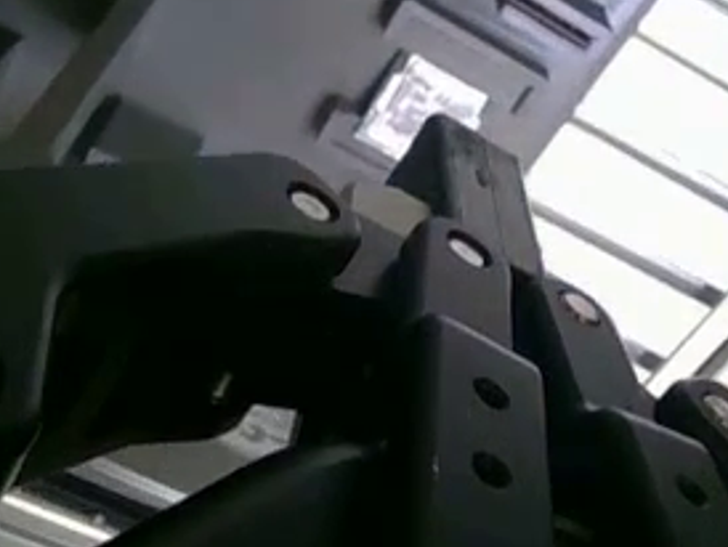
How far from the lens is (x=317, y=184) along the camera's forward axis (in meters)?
0.12

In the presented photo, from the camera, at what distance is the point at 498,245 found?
0.418 ft

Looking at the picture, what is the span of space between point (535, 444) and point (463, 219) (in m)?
0.05

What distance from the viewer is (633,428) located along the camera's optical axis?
97mm

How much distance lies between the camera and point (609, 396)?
0.11 meters

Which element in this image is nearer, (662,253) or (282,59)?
(282,59)

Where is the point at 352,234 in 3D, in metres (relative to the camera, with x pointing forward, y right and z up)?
(0.113, -0.001, 0.004)

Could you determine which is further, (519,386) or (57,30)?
(57,30)

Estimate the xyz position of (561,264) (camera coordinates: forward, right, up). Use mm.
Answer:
(413, 79, 4)

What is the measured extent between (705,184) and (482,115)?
0.09m

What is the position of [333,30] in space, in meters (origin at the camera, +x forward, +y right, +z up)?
(0.353, -0.010, 0.083)

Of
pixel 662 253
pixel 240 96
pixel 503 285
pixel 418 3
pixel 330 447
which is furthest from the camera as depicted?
pixel 662 253

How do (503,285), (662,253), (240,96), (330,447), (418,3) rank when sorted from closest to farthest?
(330,447)
(503,285)
(418,3)
(240,96)
(662,253)

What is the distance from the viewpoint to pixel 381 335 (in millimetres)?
108

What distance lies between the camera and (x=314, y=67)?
0.36 m

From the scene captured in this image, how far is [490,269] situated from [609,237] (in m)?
0.30

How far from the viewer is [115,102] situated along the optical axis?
37.0cm

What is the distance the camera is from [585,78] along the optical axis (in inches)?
14.11

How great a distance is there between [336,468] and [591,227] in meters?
0.33

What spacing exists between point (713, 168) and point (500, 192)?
0.27 metres

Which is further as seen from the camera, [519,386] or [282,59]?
[282,59]

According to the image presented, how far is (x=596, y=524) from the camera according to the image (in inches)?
3.67

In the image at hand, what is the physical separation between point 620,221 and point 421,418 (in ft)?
1.08
